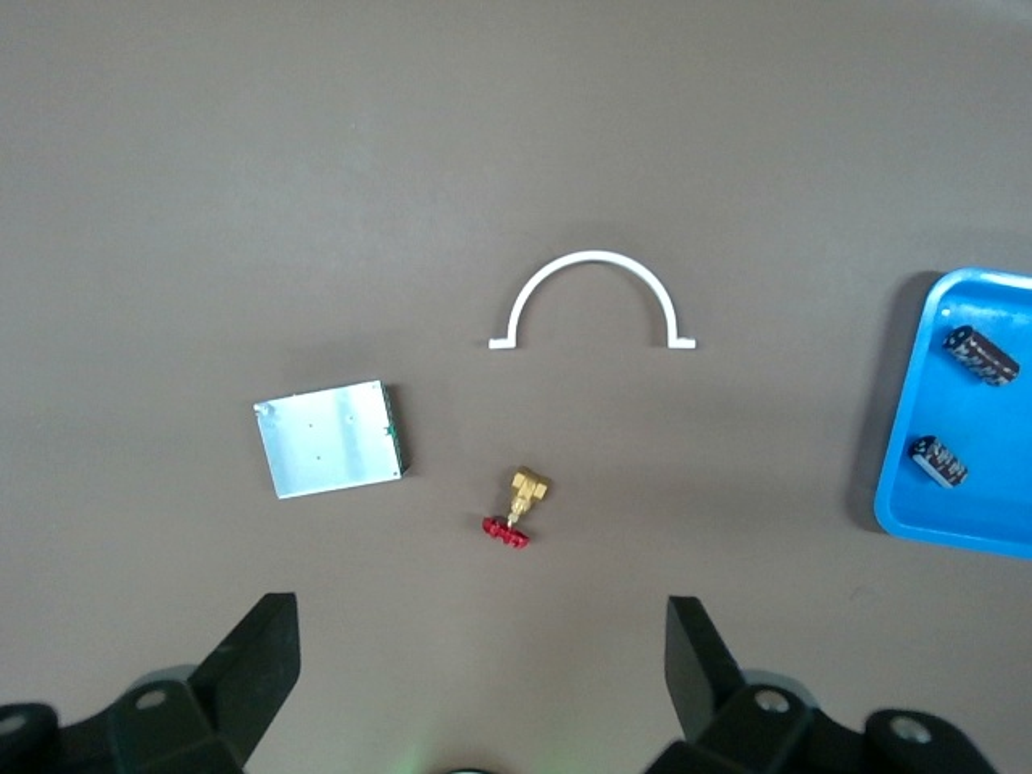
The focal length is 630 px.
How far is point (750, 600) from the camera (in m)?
0.654
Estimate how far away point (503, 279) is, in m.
0.617
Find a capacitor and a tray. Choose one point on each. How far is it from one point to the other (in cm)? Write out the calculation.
Capacitor: at (976, 353), depth ≈ 56.4 cm
Tray: at (984, 420), depth ≈ 61.0 cm
Offset across the image ≈ 7.5 cm
Depth offset = 61.0 − 56.4 = 4.6 cm
Total distance = √(offset across the image² + depth offset²) = √(7.5² + 4.6²) = 8.8 cm
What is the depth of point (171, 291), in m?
0.634
